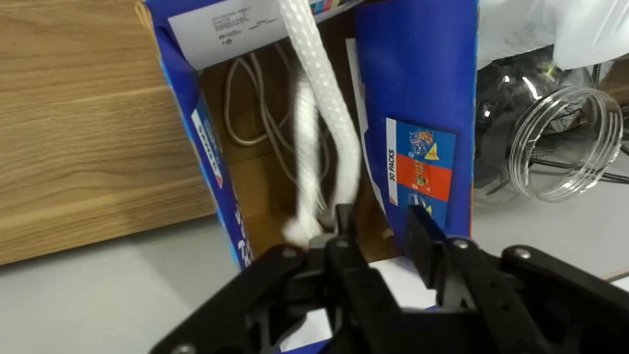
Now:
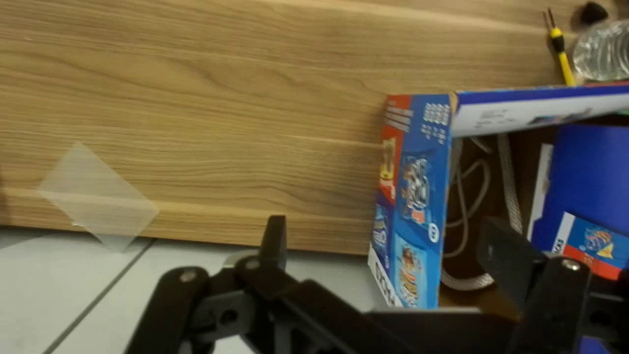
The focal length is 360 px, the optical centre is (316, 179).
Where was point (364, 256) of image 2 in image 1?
hidden
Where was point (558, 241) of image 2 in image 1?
[389, 152]
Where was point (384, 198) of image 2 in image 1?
hidden
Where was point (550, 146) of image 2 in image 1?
[353, 40]
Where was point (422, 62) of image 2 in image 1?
out of view
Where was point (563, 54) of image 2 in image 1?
out of view
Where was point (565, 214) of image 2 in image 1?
[387, 120]
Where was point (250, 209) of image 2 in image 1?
[65, 205]
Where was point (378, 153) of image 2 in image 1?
hidden
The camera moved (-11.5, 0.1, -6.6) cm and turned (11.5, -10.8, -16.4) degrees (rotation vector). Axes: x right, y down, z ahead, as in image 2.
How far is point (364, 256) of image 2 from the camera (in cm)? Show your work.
In image 1: hidden, so can't triangulate
Estimated depth ≈ 54.3 cm
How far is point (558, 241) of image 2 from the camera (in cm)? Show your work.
In image 1: (389, 152)
Lens distortion: small
Without the rotation = (389, 152) rotated by (-11.5, 10.8, 16.4) degrees = (458, 258)
Shift in x = 458 − 558 = -100 px
Pixels from centre = 458 − 316 = 142 px
Depth = (focal length × move right − pixels from centre × move ahead) / shift = (360 × (-11.5) − 142 × (-6.6)) / (-100) = (-4140 − (-937.2)) / (-100) = -3202.8 / (-100) = 32.0 cm
